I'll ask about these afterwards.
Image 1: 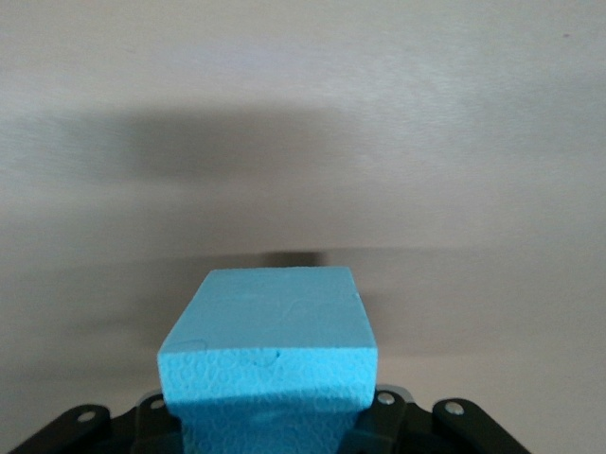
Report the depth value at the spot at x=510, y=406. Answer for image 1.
8.1 inches
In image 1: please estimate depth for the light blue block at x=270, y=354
3.8 inches
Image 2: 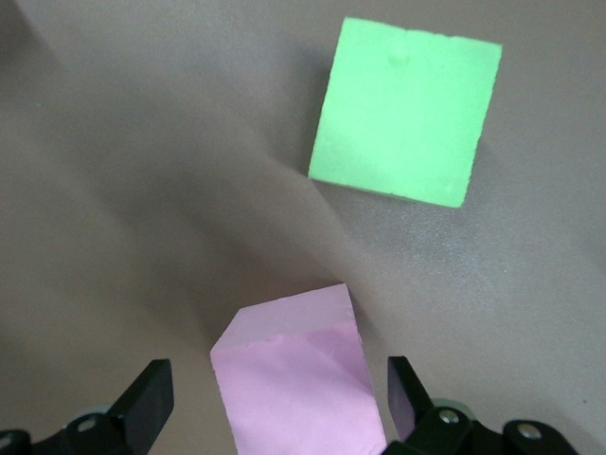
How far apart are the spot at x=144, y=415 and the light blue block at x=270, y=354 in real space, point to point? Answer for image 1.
1.7 inches
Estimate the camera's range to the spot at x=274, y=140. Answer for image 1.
6.6 inches
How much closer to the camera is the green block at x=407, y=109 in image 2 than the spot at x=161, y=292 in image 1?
2.1 inches
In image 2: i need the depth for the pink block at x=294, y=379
5.6 inches
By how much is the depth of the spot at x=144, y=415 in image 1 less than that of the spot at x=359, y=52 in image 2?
1.1 inches
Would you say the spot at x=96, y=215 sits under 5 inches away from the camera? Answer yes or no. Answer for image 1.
no
